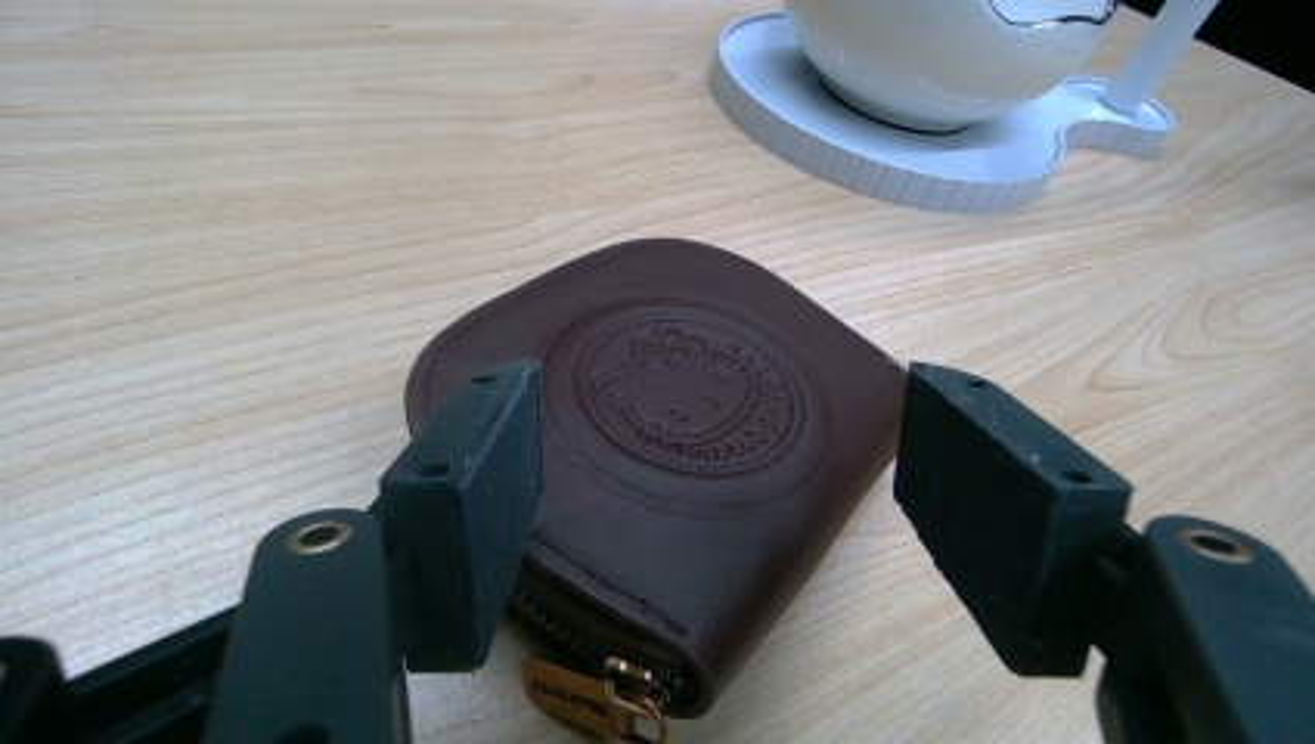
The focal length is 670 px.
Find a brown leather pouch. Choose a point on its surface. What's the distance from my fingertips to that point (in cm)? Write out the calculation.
Where the fingertips would meet: at (719, 411), depth: about 11.2 cm
Brown leather pouch: at (724, 401), depth: about 14.2 cm
Ahead = object depth - fingertip depth = 14.2 - 11.2 = 3.0 cm
Right of the fingertips: about 0.4 cm
Down from the fingertips: about 0.0 cm
Total distance = sqrt(ahead^2 + right^2 + down^2) = sqrt(3.0^2 + 0.4^2 + 0.0^2) = 3.0 cm
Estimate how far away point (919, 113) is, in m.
0.277
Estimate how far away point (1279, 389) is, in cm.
23.2
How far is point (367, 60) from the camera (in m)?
0.273
